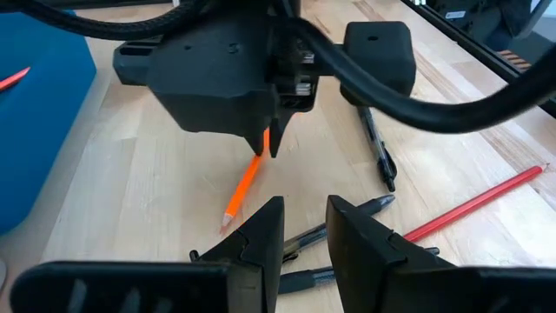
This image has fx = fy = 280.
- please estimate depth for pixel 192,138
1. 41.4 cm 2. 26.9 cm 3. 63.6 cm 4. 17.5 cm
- 2
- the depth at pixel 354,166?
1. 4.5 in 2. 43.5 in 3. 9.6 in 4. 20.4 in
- 3
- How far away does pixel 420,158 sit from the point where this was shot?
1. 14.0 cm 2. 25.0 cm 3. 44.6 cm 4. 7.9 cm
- 2
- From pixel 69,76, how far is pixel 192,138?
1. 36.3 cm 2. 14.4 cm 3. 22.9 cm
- 2
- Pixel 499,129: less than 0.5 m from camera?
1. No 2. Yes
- 2
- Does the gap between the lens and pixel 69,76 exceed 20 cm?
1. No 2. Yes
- 2
